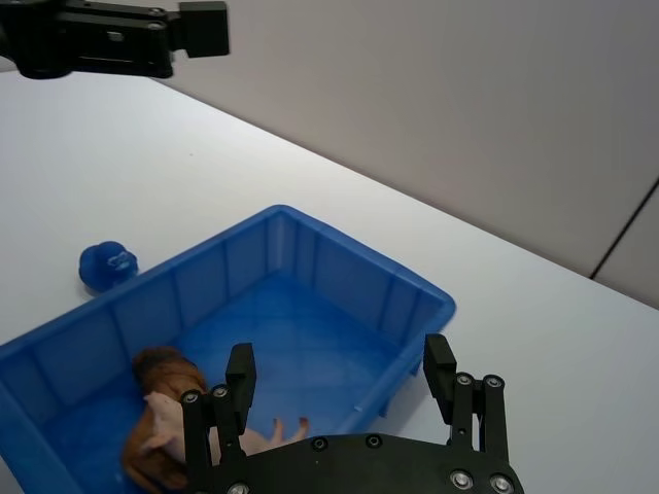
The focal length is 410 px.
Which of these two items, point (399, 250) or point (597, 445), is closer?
point (597, 445)

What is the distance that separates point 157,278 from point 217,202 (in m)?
0.22

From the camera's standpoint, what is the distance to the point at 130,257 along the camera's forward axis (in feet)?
1.14

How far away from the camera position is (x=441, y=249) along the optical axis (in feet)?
1.49

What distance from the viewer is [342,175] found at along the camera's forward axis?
0.56 m

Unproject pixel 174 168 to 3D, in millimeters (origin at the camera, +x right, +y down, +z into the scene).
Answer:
(-200, -104, 527)

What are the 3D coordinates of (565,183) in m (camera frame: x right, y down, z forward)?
(0.251, -0.067, 0.423)

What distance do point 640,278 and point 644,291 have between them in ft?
0.05

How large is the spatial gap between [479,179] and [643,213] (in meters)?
0.16

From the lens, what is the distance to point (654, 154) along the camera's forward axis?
366 mm

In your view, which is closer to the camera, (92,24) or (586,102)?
(92,24)

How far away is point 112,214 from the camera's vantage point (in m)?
0.45

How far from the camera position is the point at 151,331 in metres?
0.29

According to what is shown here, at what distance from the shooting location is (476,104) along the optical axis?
44.6 centimetres

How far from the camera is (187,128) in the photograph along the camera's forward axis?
0.61m

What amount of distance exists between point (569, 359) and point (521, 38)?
0.31 metres

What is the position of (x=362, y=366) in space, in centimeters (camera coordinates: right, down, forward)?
(2.8, 9.5, 32.1)

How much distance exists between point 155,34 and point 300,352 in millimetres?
245

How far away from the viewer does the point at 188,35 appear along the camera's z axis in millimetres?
158

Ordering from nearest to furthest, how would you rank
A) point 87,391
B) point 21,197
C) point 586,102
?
point 87,391
point 586,102
point 21,197

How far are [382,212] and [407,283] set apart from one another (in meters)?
0.21

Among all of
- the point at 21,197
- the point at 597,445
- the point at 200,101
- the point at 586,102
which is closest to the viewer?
the point at 597,445

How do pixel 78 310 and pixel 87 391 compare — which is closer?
pixel 78 310
